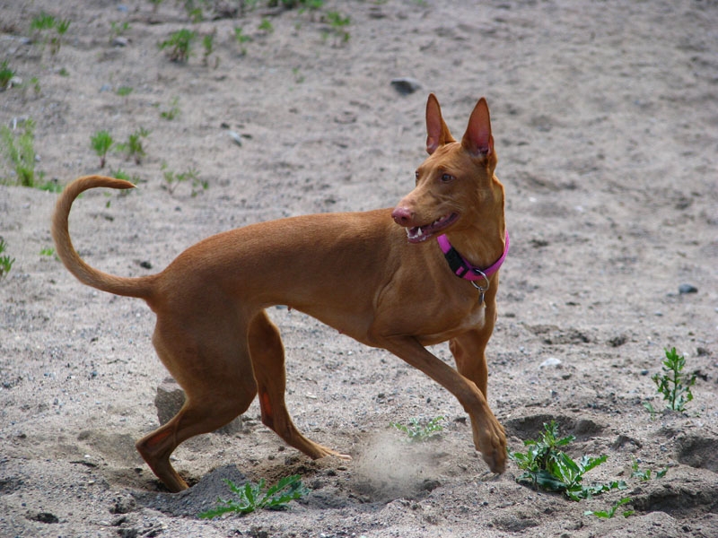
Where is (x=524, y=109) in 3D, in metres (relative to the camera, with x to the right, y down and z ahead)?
(1.82, -1.75, 18.31)

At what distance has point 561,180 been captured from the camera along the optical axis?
1633 centimetres

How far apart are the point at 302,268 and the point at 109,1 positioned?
1336cm

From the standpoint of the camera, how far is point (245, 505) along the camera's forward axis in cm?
731

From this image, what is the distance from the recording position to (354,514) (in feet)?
24.0

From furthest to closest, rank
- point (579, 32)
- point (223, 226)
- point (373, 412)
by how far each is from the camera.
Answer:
point (579, 32)
point (223, 226)
point (373, 412)

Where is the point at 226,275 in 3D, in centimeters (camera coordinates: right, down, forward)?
(-65, 3, 817)

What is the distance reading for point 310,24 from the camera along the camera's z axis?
21156mm

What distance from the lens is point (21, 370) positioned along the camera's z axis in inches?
392

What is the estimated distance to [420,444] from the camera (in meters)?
8.84

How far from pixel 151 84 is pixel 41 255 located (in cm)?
588

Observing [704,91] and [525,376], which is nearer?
[525,376]

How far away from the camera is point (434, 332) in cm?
831

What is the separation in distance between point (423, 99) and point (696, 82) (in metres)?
3.63

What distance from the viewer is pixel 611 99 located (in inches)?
757

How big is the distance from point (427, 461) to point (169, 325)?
1533 millimetres

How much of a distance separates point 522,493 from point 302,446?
1.91 meters

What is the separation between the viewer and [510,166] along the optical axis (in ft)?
54.0

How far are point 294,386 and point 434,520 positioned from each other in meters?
3.60

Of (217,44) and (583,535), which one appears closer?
(583,535)

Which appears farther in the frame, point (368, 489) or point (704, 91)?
point (704, 91)

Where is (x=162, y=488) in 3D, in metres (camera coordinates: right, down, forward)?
(-0.99, 1.11, 8.44)

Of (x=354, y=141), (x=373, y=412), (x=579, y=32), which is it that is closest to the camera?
(x=373, y=412)
